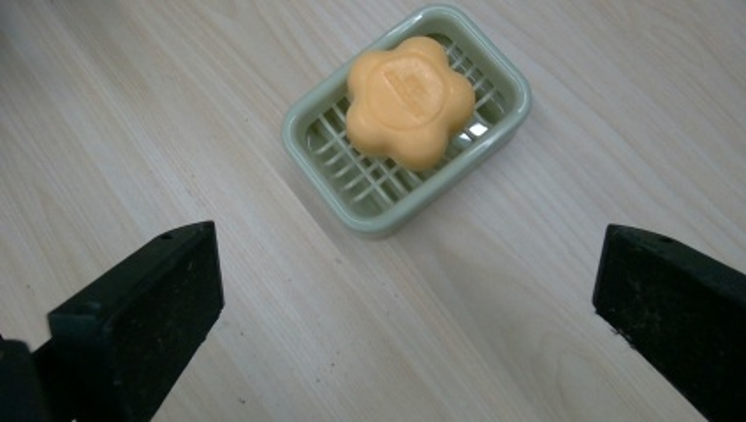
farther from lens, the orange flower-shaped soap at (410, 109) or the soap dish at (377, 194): The soap dish
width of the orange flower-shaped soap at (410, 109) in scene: 5.9 cm
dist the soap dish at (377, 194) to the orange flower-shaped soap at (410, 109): 5.2 cm
